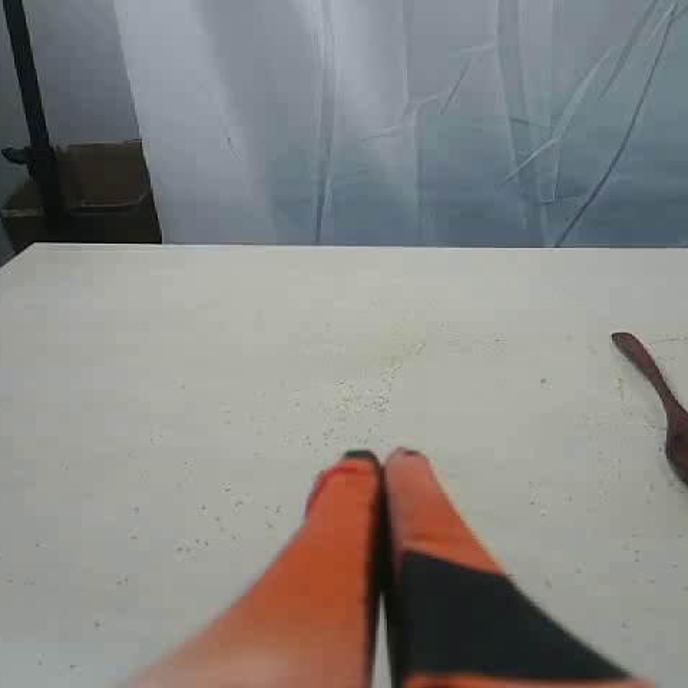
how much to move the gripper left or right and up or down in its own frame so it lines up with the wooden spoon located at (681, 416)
18.4 cm right and 14.0 cm down
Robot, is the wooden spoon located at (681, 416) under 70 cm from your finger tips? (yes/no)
yes
